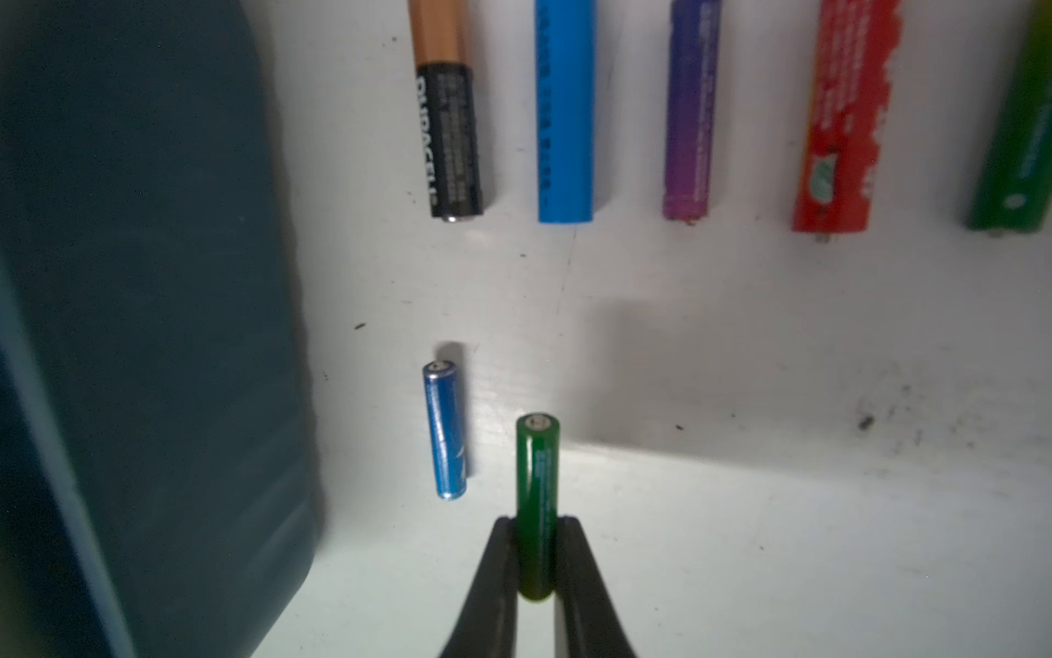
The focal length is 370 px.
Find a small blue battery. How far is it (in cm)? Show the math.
Position in the image: (446, 433)
Edge pixels: (439, 360), (451, 499)
Span in the image = √((451 - 439)² + (499 - 360)²) = 140 px
True span ≈ 4.4 cm
Distance = focal length × true span / span in the image = 370 × 4.4 / 140 = 11.6 cm
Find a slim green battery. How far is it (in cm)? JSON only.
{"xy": [536, 474], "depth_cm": 8.2}
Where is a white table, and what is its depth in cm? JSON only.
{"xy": [741, 541], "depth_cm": 11.5}
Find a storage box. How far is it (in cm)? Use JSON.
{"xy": [143, 284], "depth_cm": 7.5}
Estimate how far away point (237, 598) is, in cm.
10.5
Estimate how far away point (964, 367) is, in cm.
9.0
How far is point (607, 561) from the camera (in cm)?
12.7
